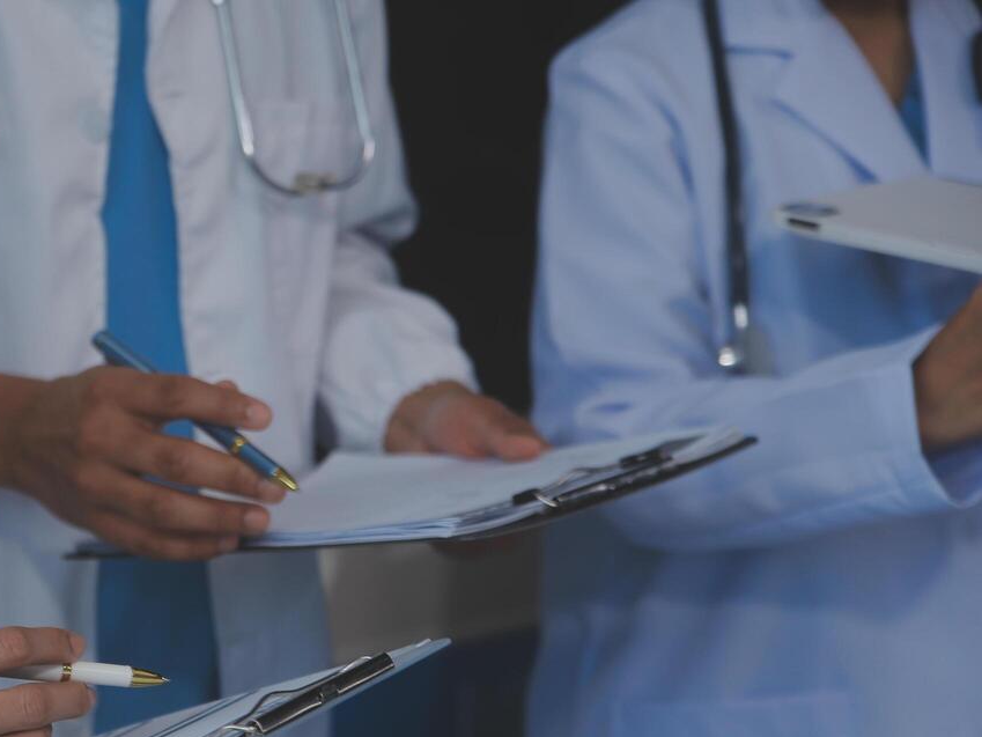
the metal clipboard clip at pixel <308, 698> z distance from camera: 91.1 cm
